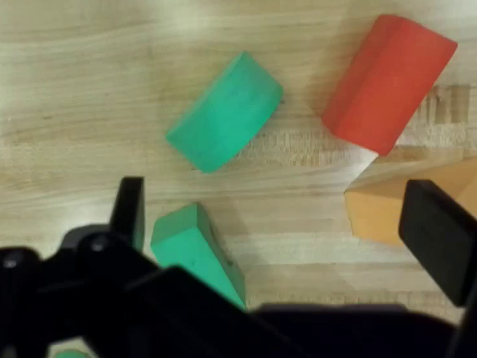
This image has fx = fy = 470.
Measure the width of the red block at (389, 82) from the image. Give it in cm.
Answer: about 5 cm
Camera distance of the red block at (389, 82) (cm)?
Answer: about 27 cm
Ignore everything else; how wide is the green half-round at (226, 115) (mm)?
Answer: about 40 mm
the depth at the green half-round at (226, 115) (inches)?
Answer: about 11 in
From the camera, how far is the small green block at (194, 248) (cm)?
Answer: about 32 cm
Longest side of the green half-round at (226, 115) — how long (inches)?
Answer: about 3 in
